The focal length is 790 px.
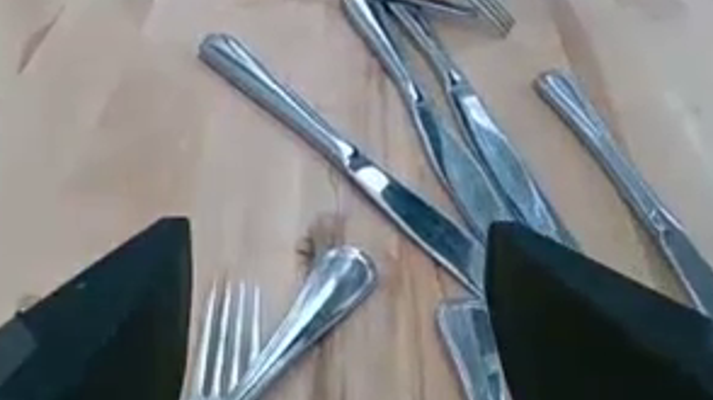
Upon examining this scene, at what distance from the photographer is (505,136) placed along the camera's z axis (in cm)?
35.1

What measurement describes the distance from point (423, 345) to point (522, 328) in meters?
0.167

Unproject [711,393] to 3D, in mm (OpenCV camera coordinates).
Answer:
(28, 15, 67)

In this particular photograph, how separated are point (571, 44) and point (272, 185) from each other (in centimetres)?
20.0

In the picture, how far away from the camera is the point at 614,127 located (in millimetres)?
372

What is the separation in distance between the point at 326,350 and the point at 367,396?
0.064ft

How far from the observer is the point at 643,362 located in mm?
75

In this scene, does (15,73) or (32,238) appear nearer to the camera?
(32,238)

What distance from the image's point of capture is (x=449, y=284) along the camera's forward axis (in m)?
0.283

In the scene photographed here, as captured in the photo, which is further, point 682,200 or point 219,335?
point 682,200

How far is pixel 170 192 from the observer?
296mm

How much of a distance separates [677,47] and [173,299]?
40.9 cm

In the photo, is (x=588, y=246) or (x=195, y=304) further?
(x=588, y=246)

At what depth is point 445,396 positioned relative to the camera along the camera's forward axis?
0.249 meters

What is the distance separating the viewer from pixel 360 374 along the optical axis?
0.250 metres

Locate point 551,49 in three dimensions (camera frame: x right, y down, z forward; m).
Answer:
(0.101, -0.079, 0.418)

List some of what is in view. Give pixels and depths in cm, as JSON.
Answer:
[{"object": "fork", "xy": [221, 391], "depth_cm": 23.6}]

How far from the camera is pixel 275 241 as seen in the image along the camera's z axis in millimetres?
286
